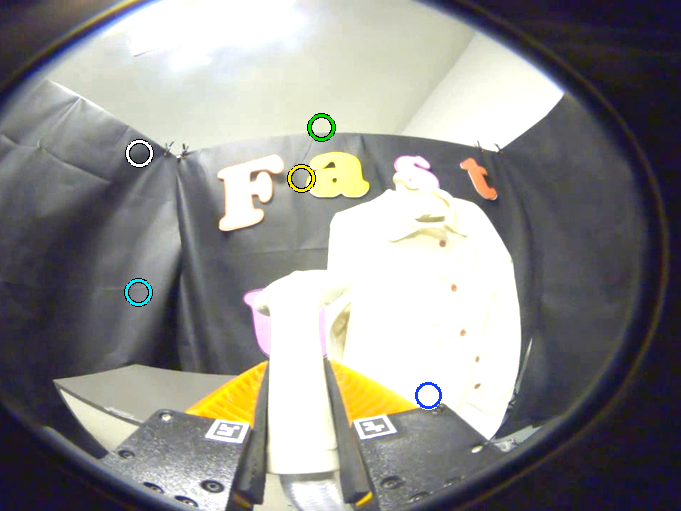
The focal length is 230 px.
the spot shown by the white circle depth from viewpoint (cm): 51.7
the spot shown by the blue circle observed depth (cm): 31.4
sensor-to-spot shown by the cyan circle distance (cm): 45.6
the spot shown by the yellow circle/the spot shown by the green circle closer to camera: spot shown by the yellow circle
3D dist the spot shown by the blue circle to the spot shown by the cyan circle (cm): 75.1
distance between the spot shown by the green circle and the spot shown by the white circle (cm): 201.2
